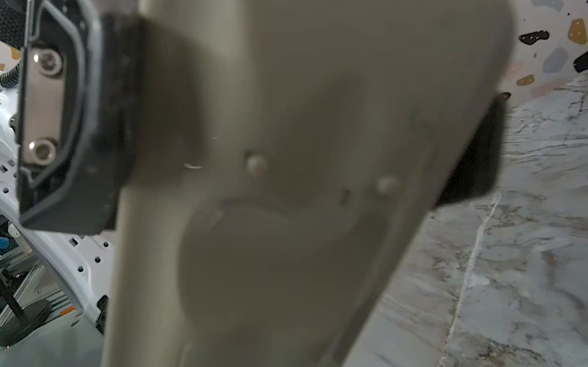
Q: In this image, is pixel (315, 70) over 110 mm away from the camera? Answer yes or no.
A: No
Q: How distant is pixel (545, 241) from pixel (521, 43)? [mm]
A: 380 mm
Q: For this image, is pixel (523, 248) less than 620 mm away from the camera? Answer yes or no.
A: Yes
